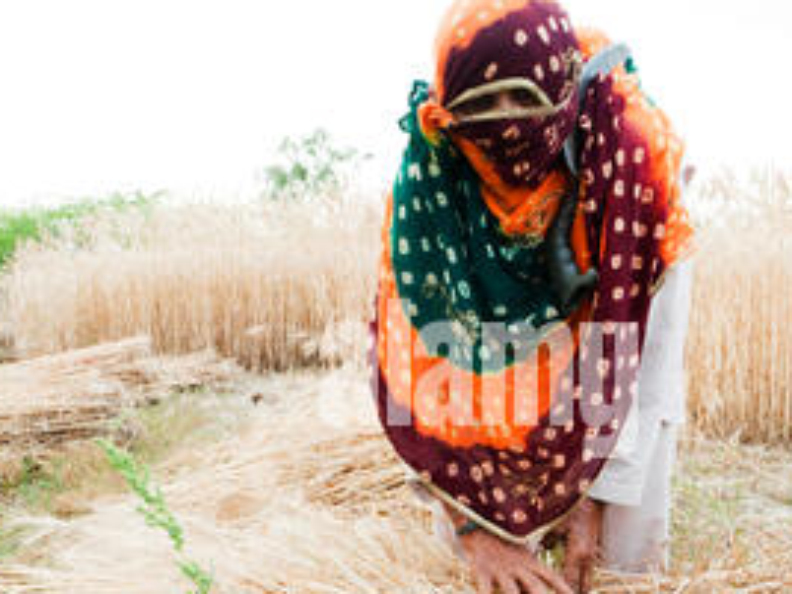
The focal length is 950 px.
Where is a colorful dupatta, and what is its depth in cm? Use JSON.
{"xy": [486, 264], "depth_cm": 172.0}
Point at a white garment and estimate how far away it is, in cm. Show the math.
Position in the image: (648, 438)
Endpoints: (625, 571), (684, 261)
Size in the image = sqrt((684 - 625)**2 + (571 - 261)**2) = 316 px
Physical size ~ 58.6 cm
Depth = focal length * physical size / size in the image = 950 * 58.6 / 316 = 176.2 cm
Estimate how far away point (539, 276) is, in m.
1.74
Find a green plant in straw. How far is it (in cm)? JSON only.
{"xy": [199, 586], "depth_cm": 129.4}
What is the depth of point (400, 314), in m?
1.78
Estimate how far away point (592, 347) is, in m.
1.70
